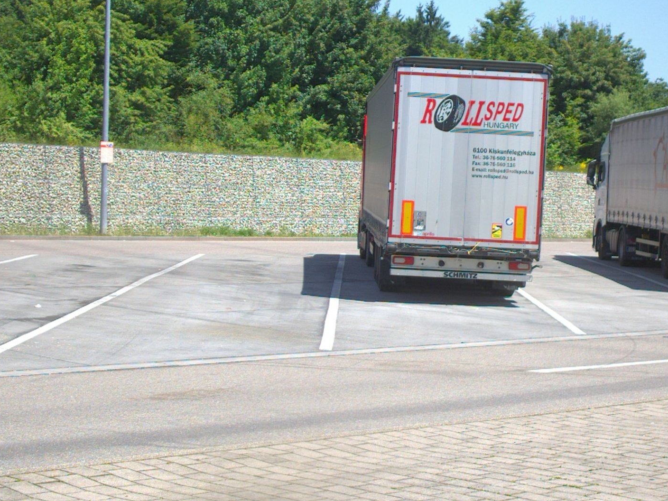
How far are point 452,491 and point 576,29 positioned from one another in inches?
2629

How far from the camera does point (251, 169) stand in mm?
52849

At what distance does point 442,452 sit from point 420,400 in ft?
12.4

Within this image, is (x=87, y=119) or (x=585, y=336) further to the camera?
(x=87, y=119)

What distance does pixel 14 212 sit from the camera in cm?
4639

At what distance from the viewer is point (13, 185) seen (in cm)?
4652

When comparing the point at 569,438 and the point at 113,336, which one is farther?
the point at 113,336

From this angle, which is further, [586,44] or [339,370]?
[586,44]

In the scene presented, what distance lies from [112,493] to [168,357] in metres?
9.51

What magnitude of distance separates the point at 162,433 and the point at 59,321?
401 inches

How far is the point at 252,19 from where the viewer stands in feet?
189

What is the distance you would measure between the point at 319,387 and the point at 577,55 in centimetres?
5935

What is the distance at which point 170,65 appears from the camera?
53407mm

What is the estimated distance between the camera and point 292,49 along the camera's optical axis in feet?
190

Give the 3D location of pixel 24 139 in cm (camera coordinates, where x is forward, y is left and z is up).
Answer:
(4850, 919, 329)

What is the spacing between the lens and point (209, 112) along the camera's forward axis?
180 feet

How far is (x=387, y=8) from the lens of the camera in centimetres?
6214

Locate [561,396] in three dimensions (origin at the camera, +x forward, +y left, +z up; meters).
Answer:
(13.89, -1.95, -1.25)

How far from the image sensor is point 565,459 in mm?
9565

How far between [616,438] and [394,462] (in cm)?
184

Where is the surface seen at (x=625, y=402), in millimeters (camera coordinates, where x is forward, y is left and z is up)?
(13513, -2428, -1260)

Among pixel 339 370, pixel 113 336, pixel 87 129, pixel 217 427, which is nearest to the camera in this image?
pixel 217 427

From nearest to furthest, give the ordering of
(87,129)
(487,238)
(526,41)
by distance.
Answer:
(487,238) < (87,129) < (526,41)
